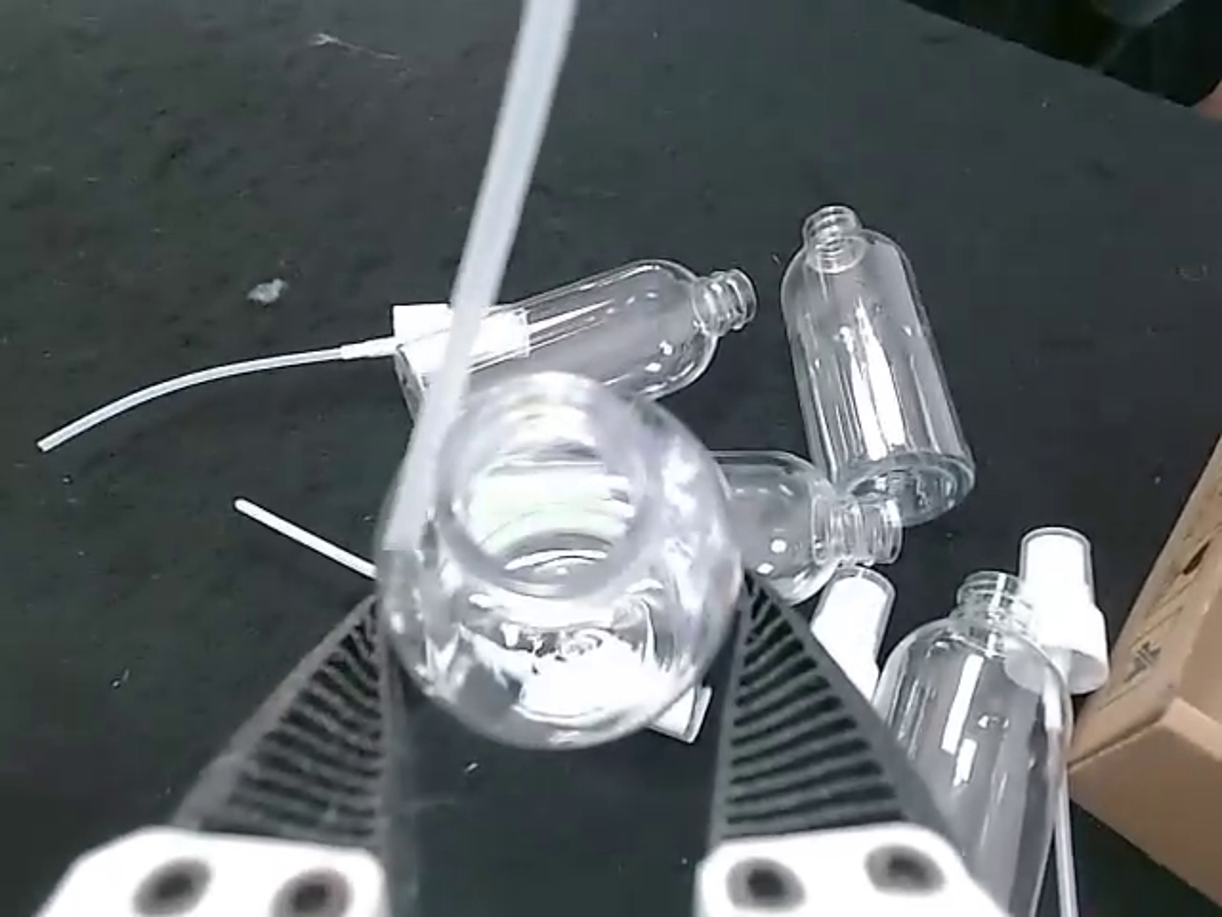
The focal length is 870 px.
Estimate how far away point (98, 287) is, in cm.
29.0
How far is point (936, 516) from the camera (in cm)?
25.4
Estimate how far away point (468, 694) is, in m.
0.121
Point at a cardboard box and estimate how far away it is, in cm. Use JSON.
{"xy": [1148, 736], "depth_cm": 18.6}
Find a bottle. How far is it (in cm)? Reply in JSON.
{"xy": [884, 434], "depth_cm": 23.1}
